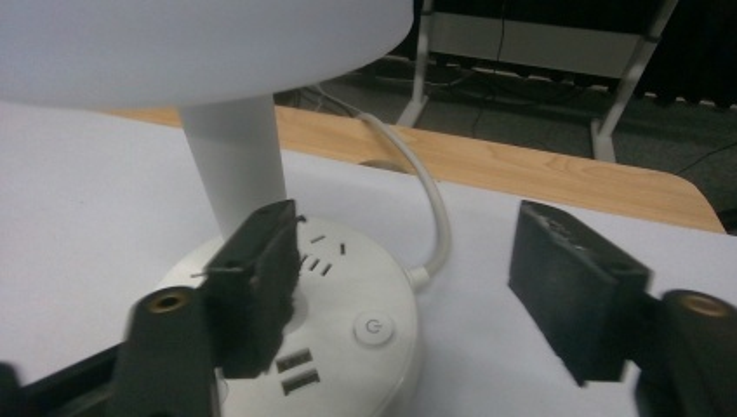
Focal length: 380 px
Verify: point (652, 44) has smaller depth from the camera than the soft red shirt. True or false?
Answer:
Not in view.
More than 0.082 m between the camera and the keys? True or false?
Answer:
Not in frame.
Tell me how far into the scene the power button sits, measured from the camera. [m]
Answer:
0.15 m.
